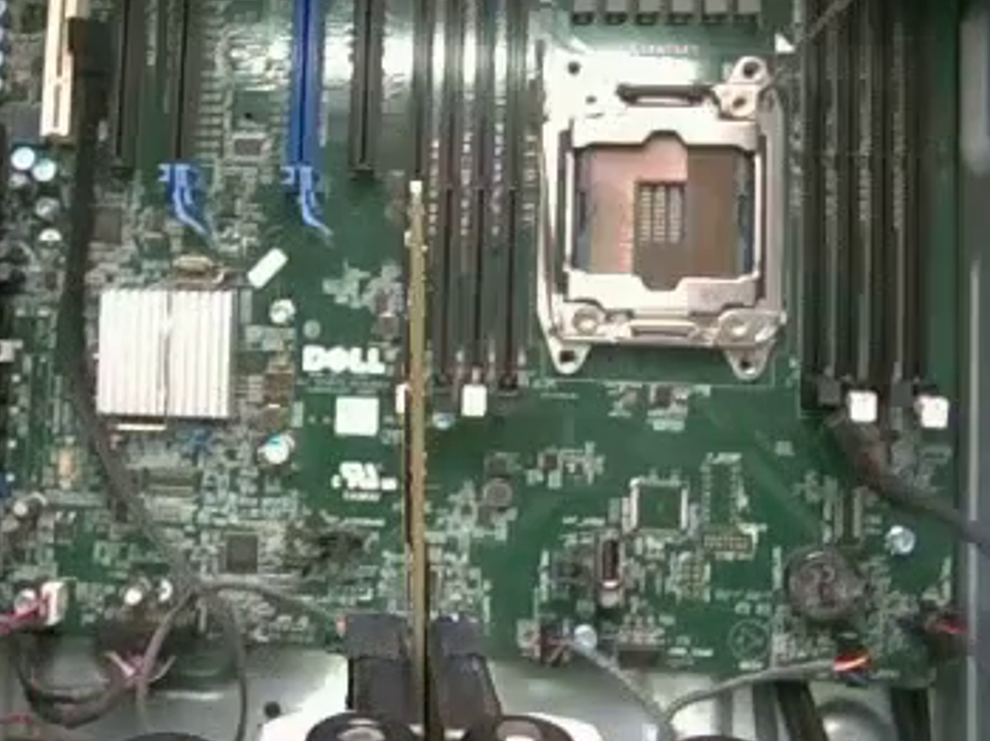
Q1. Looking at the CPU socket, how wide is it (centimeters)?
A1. 7.5 cm.

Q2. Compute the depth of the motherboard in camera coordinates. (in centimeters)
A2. 36.4 cm.

